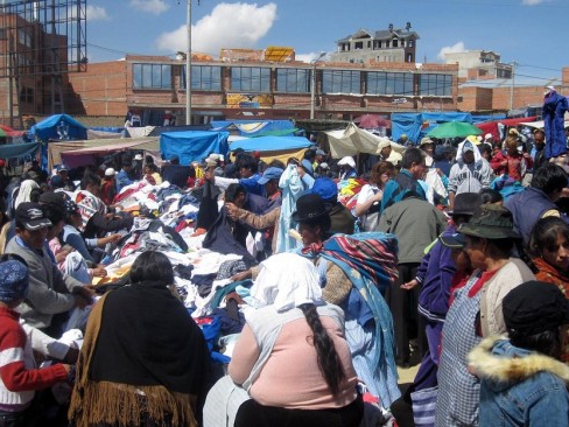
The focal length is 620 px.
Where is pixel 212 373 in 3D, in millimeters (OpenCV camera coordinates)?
(-396, 884, 3413)

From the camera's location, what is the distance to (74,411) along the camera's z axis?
2959 millimetres

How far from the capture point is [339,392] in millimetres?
2601

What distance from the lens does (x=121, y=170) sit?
1441 cm

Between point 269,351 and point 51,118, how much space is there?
50.7 ft

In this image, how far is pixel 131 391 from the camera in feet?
9.33

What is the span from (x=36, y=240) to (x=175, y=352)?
1.39 metres

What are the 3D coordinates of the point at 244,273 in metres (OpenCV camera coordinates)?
(-0.32, 0.48, 4.90)

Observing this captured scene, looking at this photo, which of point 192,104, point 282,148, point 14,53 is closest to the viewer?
point 282,148

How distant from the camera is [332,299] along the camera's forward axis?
3640mm

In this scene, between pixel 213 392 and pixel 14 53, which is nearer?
pixel 213 392

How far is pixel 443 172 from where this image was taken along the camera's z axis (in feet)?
35.7

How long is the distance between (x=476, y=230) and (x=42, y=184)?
7.74m

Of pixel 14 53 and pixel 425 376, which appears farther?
pixel 14 53

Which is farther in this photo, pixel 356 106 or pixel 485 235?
pixel 356 106

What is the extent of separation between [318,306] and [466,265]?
1.16m

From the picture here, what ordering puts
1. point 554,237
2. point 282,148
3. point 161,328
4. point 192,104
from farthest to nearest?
point 192,104 > point 282,148 > point 554,237 > point 161,328

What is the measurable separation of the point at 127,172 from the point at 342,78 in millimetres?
44393

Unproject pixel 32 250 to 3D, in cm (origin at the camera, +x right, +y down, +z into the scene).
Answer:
(-150, 22, 368)

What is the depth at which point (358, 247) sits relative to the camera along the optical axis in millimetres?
3902

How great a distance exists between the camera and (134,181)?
13.7 metres

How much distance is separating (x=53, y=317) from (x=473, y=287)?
2.49 metres

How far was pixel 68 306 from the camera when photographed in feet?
12.1
